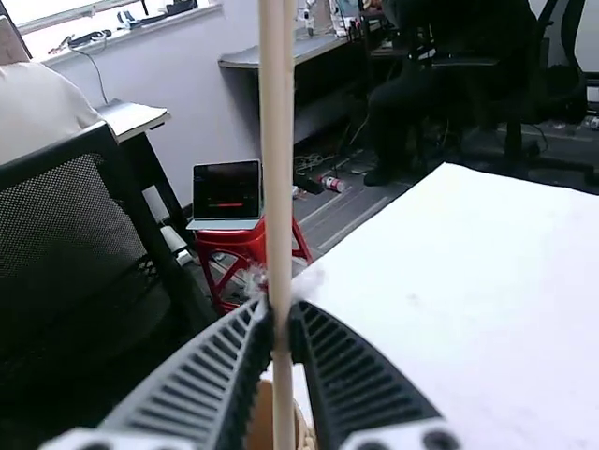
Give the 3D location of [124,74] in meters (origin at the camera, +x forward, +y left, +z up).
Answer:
(1.851, 0.766, 0.658)

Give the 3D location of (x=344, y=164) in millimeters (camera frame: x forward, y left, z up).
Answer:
(2473, -260, 358)

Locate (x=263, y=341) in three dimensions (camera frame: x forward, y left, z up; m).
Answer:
(0.117, 0.010, -0.032)

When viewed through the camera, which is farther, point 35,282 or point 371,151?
point 371,151

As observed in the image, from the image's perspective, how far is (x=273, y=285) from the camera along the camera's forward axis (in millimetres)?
126

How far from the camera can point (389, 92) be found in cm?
184.8

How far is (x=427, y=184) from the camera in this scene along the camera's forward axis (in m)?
0.718

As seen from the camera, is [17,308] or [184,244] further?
[184,244]

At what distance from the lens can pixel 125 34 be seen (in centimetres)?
180.7

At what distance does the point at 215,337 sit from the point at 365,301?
17.47 inches

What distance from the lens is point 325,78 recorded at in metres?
2.411

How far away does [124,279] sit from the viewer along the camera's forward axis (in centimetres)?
77.4

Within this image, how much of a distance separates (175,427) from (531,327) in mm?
451

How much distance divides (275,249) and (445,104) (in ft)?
6.085

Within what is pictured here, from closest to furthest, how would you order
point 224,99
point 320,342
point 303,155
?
point 320,342 < point 224,99 < point 303,155

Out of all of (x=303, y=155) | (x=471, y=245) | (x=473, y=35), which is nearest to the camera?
(x=471, y=245)

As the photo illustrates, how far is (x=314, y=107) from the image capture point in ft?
8.537

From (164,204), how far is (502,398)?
5.824 feet

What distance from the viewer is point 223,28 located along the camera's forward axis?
2.079 metres

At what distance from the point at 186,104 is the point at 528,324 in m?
1.926

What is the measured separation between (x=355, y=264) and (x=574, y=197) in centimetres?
32.0

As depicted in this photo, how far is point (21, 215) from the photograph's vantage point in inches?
22.85

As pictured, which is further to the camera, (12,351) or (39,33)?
(39,33)
